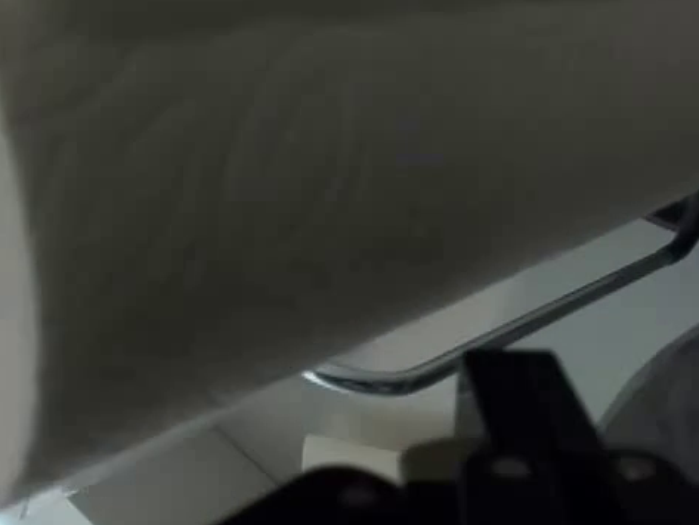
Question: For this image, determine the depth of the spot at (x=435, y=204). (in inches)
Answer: 6.4

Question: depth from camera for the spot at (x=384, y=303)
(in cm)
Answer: 16.3

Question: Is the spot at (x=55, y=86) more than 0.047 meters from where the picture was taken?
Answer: yes

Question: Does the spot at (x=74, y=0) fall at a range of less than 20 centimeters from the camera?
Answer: yes

